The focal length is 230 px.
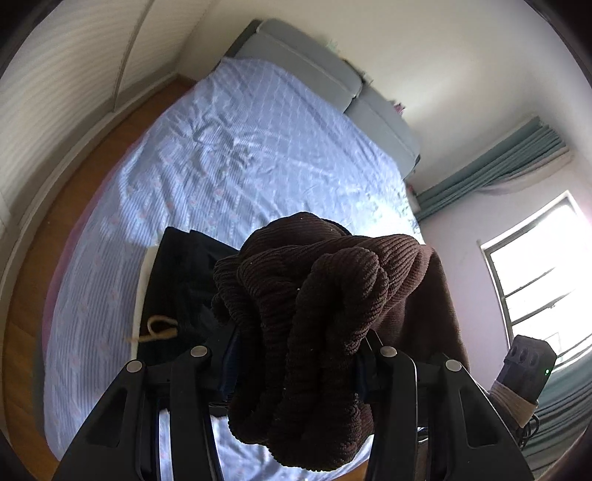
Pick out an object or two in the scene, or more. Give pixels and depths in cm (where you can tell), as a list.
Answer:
- bed (229, 159): 55.9 cm
- brown pants (315, 315): 8.2 cm
- folded dark garment (178, 281): 28.2 cm
- window (536, 266)

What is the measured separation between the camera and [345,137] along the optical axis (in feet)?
4.00

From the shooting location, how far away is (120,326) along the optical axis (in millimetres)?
269

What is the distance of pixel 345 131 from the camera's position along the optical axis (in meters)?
1.25

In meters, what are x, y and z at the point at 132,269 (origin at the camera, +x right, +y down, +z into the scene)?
(-0.279, 0.031, 0.321)

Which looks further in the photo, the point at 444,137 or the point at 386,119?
the point at 444,137

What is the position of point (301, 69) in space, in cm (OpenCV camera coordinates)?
(4.9, -117.9, 112.5)

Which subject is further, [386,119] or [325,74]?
[386,119]

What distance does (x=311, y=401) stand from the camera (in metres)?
0.08

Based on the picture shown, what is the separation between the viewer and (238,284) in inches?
4.02

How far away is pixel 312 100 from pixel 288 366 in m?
1.37

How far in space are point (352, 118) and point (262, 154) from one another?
1.20m

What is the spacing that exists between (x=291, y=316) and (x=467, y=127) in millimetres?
2874

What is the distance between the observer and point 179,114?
1.789 feet

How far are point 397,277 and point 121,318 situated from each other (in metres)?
0.38

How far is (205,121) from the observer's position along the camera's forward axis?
578mm

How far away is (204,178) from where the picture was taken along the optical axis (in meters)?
0.50

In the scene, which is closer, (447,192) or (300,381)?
(300,381)
